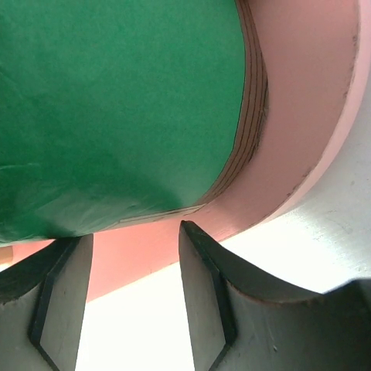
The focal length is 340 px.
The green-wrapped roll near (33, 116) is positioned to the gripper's left.
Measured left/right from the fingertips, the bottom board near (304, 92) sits 65 millimeters to the right.
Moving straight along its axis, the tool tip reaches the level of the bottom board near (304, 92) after 26 millimeters.
